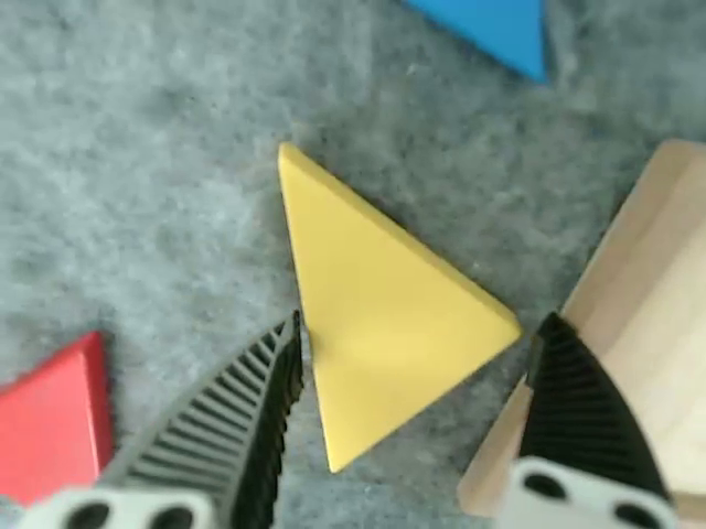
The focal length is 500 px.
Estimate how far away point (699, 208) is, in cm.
9.4
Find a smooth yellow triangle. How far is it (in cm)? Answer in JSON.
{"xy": [400, 325], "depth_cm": 11.9}
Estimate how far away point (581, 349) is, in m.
0.106
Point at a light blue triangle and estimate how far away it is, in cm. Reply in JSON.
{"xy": [503, 28], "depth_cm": 8.4}
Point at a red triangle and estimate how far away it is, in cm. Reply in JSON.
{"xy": [55, 412], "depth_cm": 13.1}
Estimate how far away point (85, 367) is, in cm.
12.3
